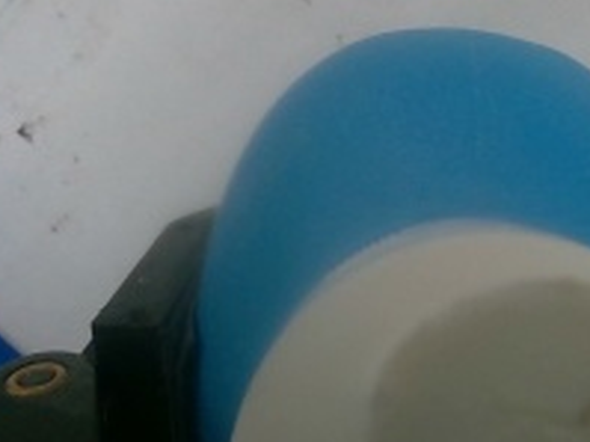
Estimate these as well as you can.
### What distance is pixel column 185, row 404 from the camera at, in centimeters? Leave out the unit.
8

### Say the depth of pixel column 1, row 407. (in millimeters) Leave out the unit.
68

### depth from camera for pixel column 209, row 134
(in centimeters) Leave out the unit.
27

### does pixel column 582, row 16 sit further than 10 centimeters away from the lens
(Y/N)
Y

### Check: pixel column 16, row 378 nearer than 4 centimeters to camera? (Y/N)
N

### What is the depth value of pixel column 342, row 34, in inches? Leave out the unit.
10

